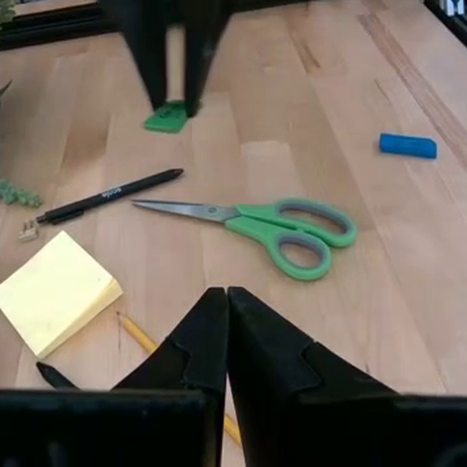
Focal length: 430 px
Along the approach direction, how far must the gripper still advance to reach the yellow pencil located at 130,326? 17.3 cm
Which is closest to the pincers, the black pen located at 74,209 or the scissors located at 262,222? the scissors
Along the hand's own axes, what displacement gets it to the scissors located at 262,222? right 5.2 cm; down 5.5 cm; forward 23.7 cm
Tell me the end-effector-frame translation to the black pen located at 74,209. left 11.4 cm; down 5.8 cm; forward 28.1 cm
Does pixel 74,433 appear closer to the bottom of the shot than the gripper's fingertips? yes
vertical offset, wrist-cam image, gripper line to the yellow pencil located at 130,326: down 11.5 cm
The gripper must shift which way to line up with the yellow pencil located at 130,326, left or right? left
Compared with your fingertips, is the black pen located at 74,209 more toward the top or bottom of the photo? top
